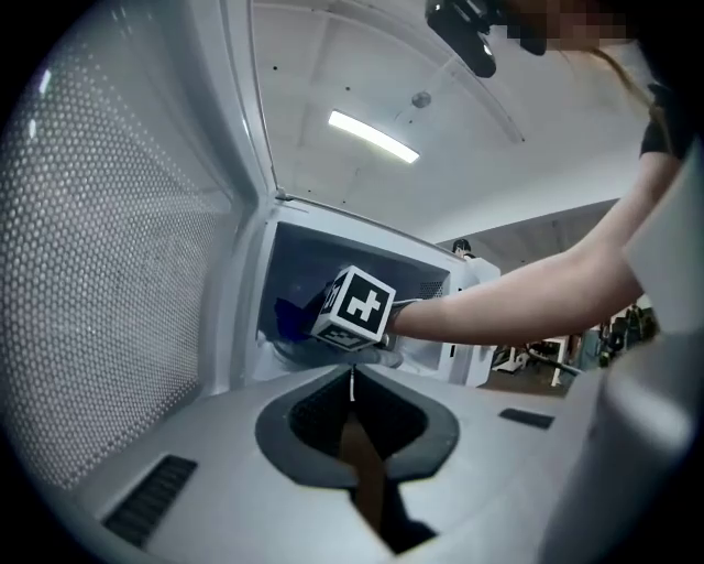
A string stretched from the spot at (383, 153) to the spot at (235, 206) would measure 3432 mm.
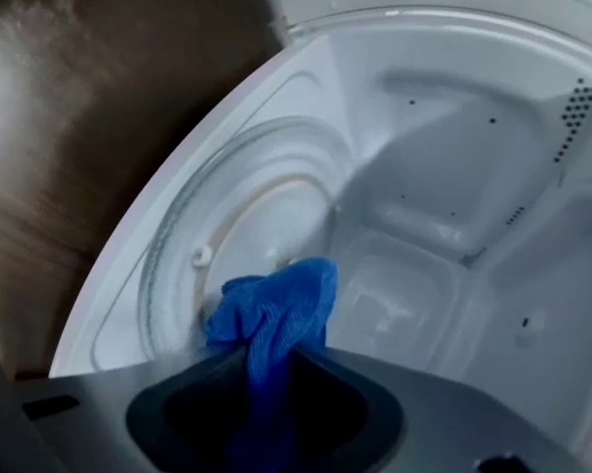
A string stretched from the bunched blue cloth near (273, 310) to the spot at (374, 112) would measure 179 mm.
